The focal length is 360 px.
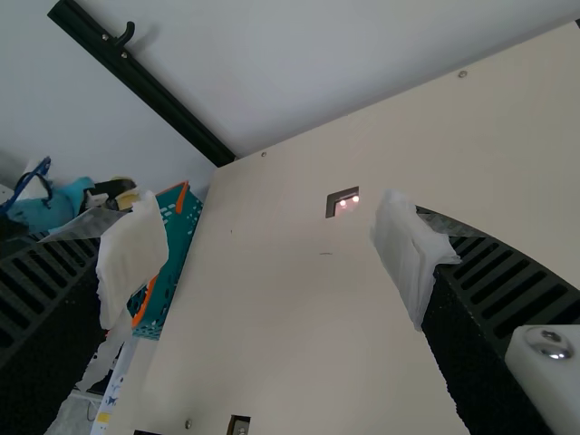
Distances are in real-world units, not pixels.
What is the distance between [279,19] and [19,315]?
2.247 feet

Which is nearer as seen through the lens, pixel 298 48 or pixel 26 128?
pixel 298 48

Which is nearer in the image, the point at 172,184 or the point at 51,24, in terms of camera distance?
the point at 51,24

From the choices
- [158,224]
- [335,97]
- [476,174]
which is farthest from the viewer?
[335,97]

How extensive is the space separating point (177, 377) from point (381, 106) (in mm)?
621

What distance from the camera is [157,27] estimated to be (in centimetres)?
68.3

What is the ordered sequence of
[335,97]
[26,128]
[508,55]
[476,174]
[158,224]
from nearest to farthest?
[158,224], [476,174], [508,55], [335,97], [26,128]

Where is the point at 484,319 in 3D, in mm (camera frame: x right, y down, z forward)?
(38, 20, 70)

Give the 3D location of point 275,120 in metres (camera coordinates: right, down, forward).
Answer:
(-0.035, -0.226, 0.829)

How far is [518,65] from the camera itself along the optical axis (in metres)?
0.541

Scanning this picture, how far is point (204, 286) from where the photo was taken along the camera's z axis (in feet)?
2.326

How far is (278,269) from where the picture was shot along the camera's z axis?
613 millimetres

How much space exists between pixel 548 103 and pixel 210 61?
595 millimetres

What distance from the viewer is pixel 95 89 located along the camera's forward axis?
2.691ft

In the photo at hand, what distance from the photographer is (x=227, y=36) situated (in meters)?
0.679

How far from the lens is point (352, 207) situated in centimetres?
58.7

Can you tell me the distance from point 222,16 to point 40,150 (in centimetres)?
75.7

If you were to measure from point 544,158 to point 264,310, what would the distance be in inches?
17.75

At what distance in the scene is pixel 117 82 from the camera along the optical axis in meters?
0.795

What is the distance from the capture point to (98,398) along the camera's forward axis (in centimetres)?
139.0

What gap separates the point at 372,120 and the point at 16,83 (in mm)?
842

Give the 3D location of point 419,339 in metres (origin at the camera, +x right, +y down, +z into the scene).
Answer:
(0.152, 0.145, 0.420)

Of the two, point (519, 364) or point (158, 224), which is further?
point (158, 224)
